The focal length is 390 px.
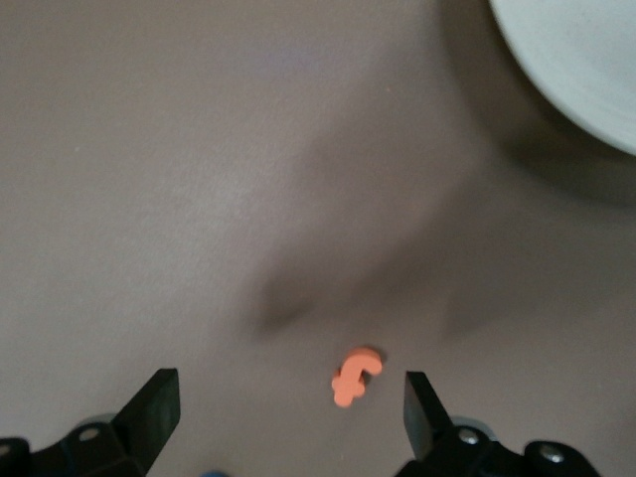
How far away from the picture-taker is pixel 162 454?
8.56 inches

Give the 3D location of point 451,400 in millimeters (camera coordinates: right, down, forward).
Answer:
(67, 83, 196)

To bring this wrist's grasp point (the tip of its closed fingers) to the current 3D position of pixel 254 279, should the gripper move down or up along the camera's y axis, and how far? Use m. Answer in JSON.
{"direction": "up", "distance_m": 0.040}

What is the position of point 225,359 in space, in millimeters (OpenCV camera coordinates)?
(-51, 63, 203)

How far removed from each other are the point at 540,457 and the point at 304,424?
13.6 centimetres

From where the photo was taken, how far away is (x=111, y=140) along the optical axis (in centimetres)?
18.6

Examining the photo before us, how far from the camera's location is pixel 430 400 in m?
0.124

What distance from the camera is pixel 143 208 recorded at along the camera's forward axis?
191 mm

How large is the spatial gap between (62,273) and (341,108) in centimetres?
16.8

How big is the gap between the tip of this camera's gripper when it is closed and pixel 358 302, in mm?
49

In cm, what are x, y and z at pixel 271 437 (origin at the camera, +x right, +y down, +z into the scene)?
(-2.7, 10.8, 20.9)

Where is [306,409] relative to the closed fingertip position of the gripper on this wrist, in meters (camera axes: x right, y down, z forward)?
(0.003, 0.031, 0.041)

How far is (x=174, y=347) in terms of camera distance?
204 mm

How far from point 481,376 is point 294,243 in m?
0.115

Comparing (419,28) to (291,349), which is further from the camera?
(291,349)

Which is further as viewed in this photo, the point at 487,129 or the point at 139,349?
the point at 139,349

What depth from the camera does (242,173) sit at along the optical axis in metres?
0.184

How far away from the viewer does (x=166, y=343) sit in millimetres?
204

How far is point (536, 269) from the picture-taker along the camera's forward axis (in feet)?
0.590

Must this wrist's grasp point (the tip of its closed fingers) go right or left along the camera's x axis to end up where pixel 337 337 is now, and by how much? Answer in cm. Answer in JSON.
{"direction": "right", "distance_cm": 1.9}

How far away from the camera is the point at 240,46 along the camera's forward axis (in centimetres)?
17.3

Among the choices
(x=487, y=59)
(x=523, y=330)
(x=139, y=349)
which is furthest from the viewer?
(x=139, y=349)

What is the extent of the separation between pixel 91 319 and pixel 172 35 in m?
0.151

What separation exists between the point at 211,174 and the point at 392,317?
0.113 meters

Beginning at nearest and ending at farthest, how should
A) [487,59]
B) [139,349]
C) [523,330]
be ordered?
[487,59], [523,330], [139,349]

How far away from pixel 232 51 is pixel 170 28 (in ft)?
0.100
